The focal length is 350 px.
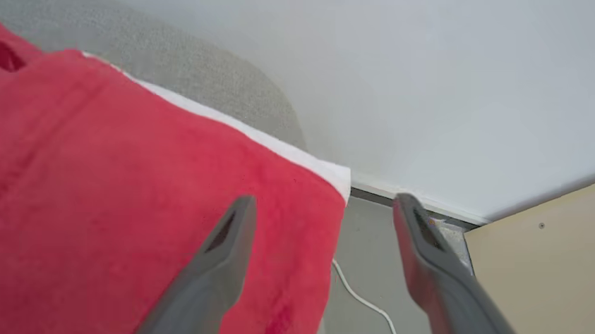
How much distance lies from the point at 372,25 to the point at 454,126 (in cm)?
21.5

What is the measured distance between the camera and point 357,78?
0.443 m

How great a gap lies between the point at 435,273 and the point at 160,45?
0.824 ft

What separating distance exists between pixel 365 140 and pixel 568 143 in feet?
1.180

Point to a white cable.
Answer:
[389, 322]

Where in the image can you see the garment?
[60, 210]

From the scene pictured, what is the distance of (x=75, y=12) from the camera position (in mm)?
236

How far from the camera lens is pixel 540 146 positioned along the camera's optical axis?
21.68 inches

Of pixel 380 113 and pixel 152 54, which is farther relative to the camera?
pixel 380 113

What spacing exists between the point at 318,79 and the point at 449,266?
1.279 feet

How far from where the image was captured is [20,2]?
0.714ft

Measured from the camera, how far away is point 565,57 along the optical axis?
418mm

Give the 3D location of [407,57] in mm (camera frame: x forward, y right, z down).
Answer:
(418, 133, -133)

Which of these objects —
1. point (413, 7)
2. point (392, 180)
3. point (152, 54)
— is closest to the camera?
point (152, 54)

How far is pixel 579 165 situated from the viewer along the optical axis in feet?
1.971

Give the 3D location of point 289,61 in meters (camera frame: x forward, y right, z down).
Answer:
(0.423, -0.009, -0.124)

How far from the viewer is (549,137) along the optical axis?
0.535 meters

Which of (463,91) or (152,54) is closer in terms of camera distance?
(152,54)

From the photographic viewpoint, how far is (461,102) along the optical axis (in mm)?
474
